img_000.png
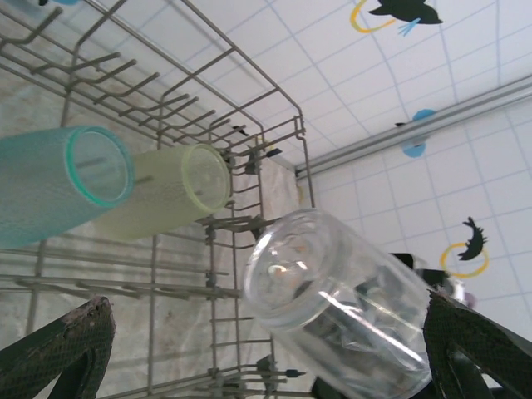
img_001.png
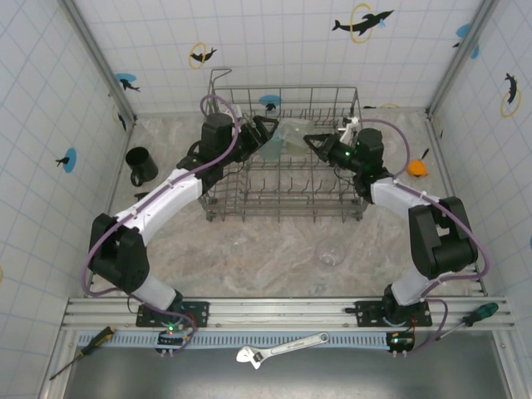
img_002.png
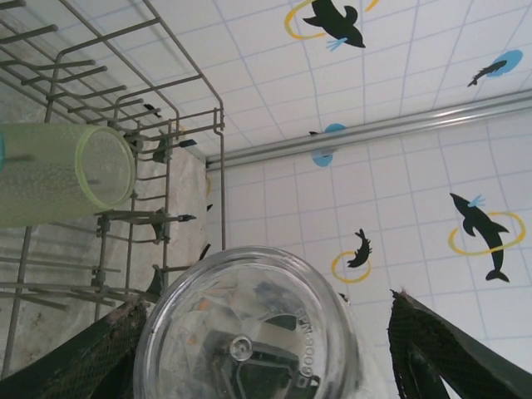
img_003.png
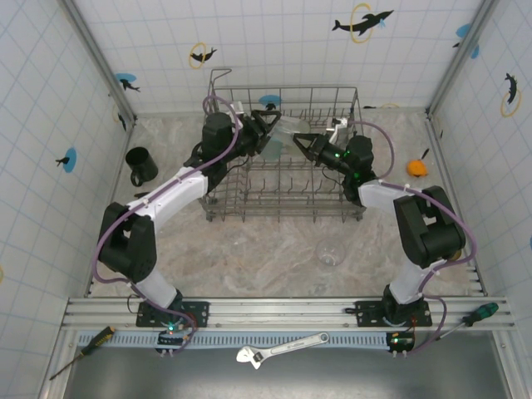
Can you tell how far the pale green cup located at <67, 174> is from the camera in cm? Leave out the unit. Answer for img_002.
19.9

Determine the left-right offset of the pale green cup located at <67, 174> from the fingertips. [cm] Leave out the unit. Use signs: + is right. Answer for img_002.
-12.4

